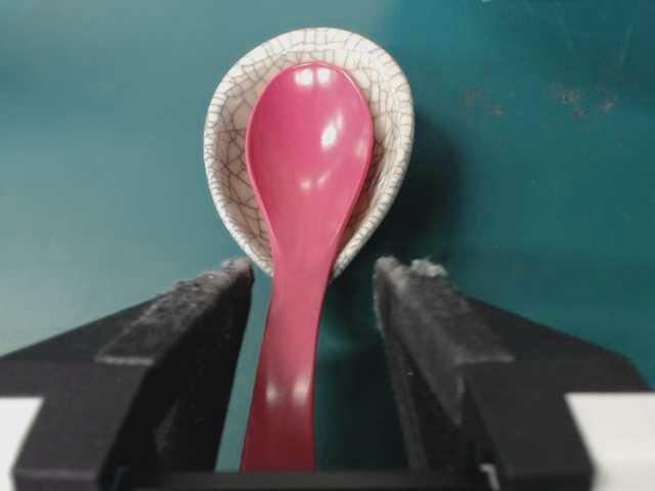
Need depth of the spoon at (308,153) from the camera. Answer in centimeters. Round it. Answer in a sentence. In this image, the depth of the spoon at (308,153) is roughly 20 cm.
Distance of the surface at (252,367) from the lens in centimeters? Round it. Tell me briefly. The scene depth at the surface at (252,367) is 19 cm.
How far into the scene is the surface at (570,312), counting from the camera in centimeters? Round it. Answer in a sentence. From where the picture was taken, the surface at (570,312) is about 18 cm away.
